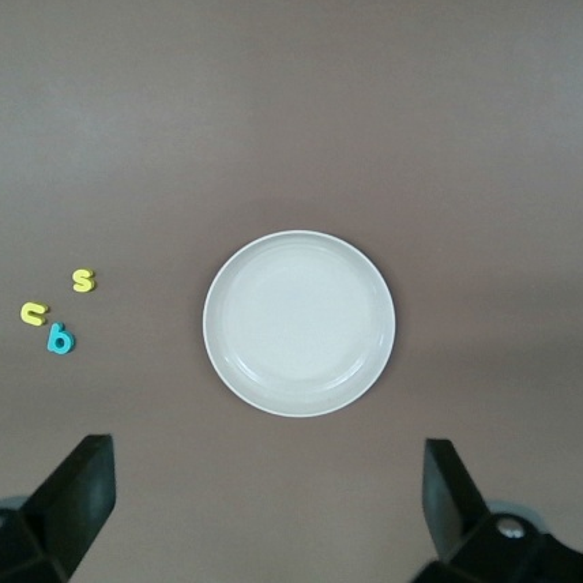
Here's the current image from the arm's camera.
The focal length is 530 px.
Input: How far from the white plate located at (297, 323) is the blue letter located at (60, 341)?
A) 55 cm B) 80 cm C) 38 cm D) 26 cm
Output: D
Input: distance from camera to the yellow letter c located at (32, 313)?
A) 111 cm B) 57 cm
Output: B
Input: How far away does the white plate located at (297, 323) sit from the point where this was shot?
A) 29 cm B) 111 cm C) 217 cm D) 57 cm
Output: D
